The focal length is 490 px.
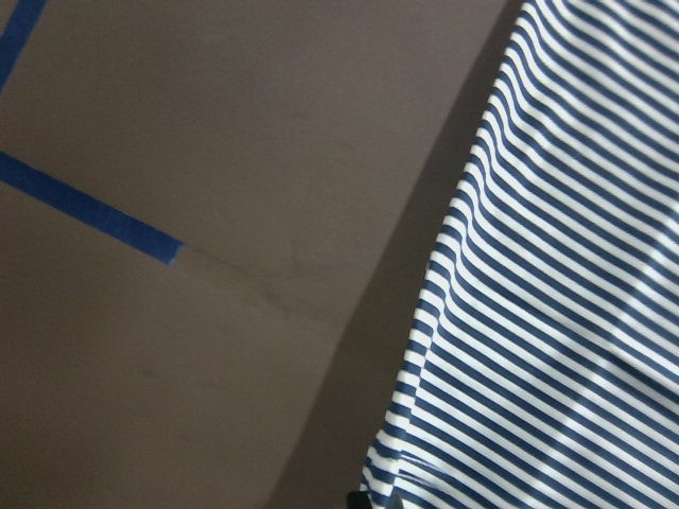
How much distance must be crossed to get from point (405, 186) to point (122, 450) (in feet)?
0.49

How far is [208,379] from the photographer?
19.0 cm

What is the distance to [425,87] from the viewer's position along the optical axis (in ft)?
0.62

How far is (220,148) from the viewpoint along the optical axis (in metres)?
0.19

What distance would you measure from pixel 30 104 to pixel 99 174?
0.04m

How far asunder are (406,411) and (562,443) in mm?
69

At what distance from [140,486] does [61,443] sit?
35 mm

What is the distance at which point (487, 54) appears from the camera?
190 mm

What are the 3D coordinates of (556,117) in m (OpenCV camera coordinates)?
(0.085, -0.055, 0.193)

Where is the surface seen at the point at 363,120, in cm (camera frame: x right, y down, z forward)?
(0.9, -5.3, 19.0)

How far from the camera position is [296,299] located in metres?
0.19

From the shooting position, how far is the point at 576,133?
19.3cm

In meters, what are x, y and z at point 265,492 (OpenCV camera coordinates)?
(-0.029, 0.091, 0.190)

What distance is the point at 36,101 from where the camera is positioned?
0.628 feet

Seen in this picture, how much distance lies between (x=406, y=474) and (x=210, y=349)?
0.287 feet

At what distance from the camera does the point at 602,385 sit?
19.0 centimetres

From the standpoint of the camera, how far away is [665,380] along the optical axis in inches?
7.50

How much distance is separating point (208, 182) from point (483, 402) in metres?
0.14
